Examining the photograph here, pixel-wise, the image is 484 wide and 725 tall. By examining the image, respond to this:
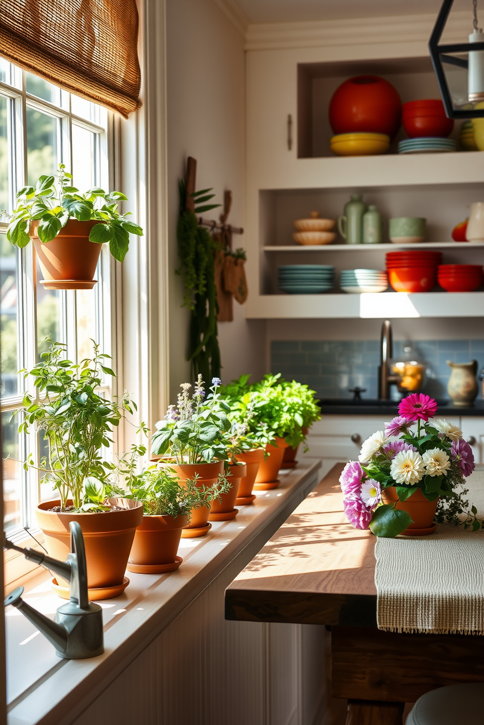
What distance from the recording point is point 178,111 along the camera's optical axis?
2.59m

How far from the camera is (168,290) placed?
2.35m

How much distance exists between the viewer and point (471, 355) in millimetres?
3955

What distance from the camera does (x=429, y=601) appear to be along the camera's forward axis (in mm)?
1254

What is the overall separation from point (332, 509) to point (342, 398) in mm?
2083

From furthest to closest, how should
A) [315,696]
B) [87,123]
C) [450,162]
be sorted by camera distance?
[450,162], [315,696], [87,123]

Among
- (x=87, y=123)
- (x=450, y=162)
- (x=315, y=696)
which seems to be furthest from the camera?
(x=450, y=162)

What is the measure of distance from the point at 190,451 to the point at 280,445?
69 cm

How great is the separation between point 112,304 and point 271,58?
6.84 ft

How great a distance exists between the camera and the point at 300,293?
3793 mm

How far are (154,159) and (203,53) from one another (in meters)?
0.90

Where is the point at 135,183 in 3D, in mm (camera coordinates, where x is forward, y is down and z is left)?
(2188, -531, 315)

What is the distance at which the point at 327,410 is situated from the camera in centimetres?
362

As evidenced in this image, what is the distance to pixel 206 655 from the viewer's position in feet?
5.90

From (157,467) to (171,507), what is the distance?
10.7 inches

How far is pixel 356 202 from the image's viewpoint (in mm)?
3842

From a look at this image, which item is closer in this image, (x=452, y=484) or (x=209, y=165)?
(x=452, y=484)

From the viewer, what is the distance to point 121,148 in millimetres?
2176

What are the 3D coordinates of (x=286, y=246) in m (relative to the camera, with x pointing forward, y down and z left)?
(3.92, -0.62, -0.24)

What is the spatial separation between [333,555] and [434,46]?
1129 mm

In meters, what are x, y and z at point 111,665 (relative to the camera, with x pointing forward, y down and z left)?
(1.24, 0.51, 0.22)

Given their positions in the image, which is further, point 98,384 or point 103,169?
point 103,169

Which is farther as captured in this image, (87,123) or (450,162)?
(450,162)
